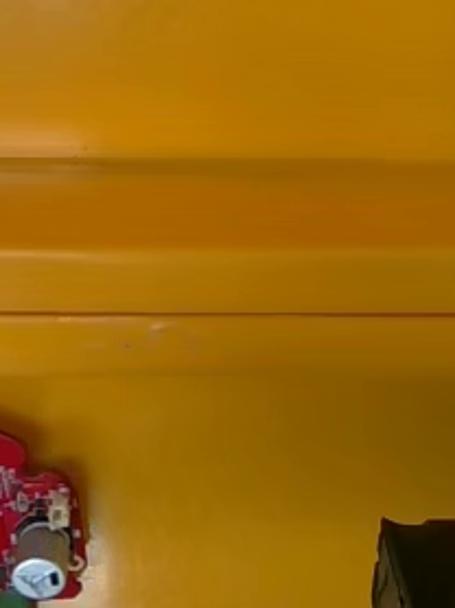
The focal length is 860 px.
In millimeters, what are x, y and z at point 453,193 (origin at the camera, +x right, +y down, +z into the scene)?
(61, -30, 234)

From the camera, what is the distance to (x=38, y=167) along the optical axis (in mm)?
240

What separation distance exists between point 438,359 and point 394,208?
0.04 meters

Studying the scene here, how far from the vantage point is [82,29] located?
0.752 feet

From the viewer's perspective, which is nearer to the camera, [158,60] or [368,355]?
[368,355]

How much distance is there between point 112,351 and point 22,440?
9.0cm

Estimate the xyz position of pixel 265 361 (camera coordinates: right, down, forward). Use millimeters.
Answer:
(9, 12, 202)

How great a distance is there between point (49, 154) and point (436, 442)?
5.94 inches

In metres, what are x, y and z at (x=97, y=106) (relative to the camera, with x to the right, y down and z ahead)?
(-0.037, -0.056, 0.238)

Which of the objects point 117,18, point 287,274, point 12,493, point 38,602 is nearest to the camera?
point 287,274

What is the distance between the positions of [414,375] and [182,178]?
0.08m

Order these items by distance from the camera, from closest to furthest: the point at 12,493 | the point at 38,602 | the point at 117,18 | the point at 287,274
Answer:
the point at 287,274
the point at 117,18
the point at 12,493
the point at 38,602

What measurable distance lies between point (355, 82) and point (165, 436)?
4.84 inches

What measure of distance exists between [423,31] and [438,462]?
0.14 metres

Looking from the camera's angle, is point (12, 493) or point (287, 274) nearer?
point (287, 274)

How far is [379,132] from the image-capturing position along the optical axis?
0.812 ft

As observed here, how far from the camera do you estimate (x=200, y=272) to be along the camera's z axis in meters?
0.19

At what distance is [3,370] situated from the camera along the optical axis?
197mm

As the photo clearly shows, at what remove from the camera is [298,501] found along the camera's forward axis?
0.29 meters

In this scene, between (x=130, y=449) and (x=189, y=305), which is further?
(x=130, y=449)

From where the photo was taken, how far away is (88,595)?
11.72 inches

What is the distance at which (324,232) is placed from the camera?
20.3 centimetres

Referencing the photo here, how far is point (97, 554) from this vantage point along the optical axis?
292mm
